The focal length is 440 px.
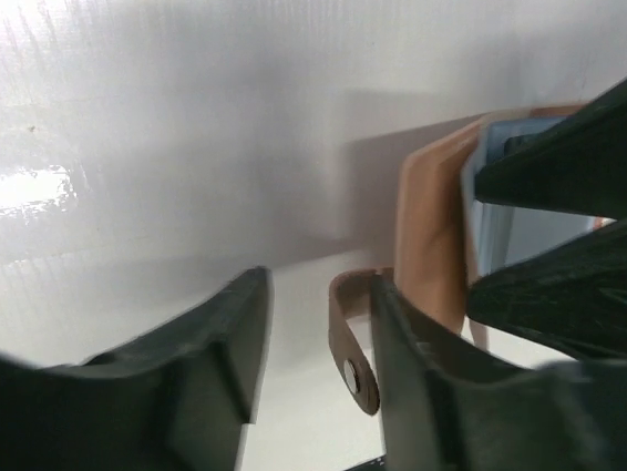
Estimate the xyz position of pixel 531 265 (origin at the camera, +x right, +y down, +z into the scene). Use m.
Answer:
(0.059, 0.008, 0.115)

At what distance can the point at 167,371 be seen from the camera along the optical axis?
0.215 ft

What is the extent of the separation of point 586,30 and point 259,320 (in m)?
0.18

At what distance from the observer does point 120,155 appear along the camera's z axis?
0.463 feet

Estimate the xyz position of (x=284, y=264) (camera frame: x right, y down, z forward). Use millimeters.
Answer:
(-12, 12, 178)

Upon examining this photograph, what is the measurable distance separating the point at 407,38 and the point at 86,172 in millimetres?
118

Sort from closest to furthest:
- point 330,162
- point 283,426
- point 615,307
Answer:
point 615,307 < point 330,162 < point 283,426

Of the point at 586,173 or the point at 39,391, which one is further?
the point at 586,173

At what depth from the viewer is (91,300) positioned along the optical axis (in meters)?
0.16

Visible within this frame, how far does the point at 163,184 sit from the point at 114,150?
0.02 meters

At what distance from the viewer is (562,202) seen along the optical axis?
0.16 m

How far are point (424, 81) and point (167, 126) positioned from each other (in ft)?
0.31

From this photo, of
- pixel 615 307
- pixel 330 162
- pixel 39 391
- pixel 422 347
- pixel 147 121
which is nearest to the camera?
pixel 39 391

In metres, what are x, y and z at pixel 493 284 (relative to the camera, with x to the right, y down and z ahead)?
(0.050, 0.014, 0.120)

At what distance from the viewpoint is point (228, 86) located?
5.59 inches

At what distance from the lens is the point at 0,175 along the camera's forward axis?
134 millimetres

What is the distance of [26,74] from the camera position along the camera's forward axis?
0.12m

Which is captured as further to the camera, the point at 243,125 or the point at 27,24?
the point at 243,125

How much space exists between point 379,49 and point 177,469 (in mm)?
139

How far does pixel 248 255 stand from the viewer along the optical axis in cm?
17.1

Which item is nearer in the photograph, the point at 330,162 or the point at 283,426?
the point at 330,162

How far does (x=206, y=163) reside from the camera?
15.1 centimetres

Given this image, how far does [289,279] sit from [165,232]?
0.05 m
